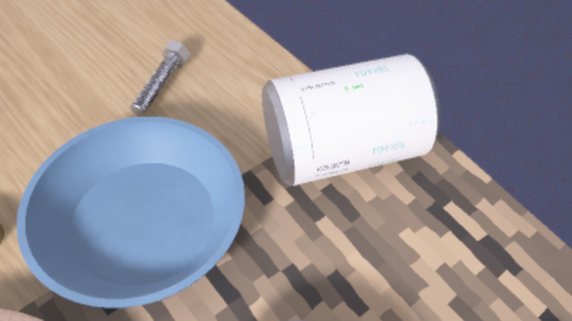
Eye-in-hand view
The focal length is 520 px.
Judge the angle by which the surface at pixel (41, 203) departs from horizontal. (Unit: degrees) 59 degrees
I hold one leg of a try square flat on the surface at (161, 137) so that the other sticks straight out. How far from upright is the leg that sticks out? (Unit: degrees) 56 degrees
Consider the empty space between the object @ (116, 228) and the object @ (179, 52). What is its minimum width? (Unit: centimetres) 2.5 cm
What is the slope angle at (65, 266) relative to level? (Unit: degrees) 49 degrees
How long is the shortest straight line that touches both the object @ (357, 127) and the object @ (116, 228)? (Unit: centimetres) 2.8 cm
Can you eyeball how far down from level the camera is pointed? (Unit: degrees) 55 degrees
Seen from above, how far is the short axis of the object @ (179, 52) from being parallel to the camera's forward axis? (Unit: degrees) 69 degrees
